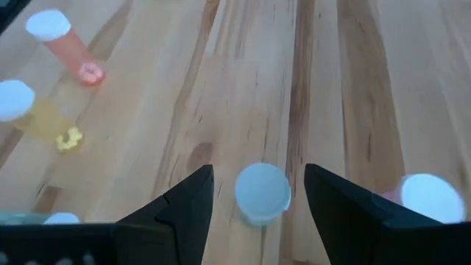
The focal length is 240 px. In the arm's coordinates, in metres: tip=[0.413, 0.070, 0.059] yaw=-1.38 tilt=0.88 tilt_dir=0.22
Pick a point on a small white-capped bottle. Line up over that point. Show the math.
Small white-capped bottle: pixel (262, 193)
Where the gripper would land: (262, 178)
Offset right in the picture ≈ 0.000 m
Offset up in the picture ≈ -0.007 m
Picture right, in the arm's axes = (cos(yaw), sin(yaw)) = (cos(-1.38), sin(-1.38)) = (0.190, -0.982)
Picture up, in the arm's axes = (-sin(yaw), cos(yaw)) = (0.982, 0.190)
Move = offset right · picture right + offset up · picture up = 0.000 · (0.190, -0.982) + (-0.007) · (0.982, 0.190) = (-0.007, -0.001) m
Target = tip + move = (0.413, 0.070) + (-0.007, -0.001) = (0.406, 0.069) m
Distance to move = √((-0.007)² + (-0.001)²) = 0.007 m
Lined up to begin with (within 0.02 m)? 0.007 < 0.02, so yes
